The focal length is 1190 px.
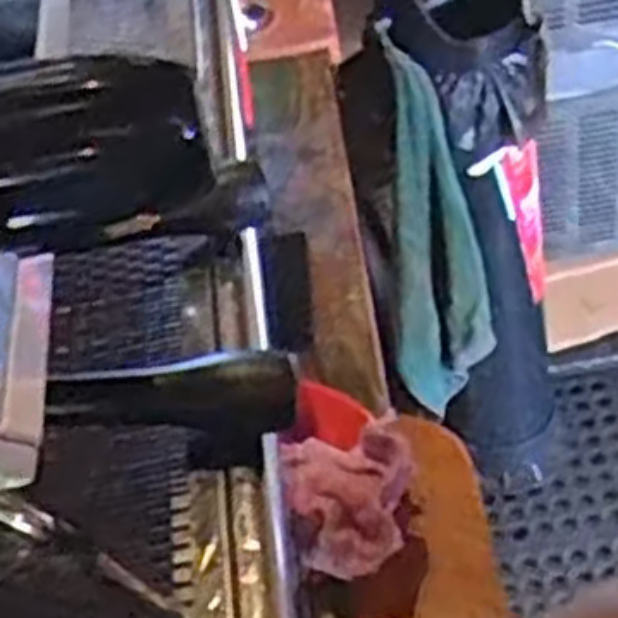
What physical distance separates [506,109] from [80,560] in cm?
101.6

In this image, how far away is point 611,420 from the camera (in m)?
1.77

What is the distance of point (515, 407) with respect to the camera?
172.9 cm

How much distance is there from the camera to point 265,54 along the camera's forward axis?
3.392ft

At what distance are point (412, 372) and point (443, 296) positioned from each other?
16.0 centimetres

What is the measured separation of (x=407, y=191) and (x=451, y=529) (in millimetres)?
710

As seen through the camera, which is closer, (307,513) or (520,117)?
(307,513)

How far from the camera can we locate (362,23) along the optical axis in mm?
1265

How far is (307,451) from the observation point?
672 mm

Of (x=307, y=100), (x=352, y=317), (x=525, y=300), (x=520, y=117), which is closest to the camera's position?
(x=352, y=317)

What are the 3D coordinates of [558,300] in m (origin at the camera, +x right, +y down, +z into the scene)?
(0.390, -0.013, 1.849)

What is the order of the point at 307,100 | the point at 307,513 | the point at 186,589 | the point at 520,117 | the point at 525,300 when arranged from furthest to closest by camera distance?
the point at 525,300 > the point at 520,117 > the point at 307,100 > the point at 307,513 > the point at 186,589

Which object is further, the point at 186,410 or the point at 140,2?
the point at 140,2

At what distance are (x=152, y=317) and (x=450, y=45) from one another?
0.70 metres

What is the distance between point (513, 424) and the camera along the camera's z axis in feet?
5.66

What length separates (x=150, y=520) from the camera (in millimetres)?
540

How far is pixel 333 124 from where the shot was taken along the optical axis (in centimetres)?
96.5

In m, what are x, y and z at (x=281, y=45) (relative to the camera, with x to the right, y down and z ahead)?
(-0.023, -0.224, 1.028)

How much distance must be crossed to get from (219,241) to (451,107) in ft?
2.23

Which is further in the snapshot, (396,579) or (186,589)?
(396,579)

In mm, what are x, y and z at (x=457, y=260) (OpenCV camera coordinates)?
(173, -56, 1390)

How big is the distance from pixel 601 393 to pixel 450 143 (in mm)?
646

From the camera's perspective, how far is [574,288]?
5.993 feet
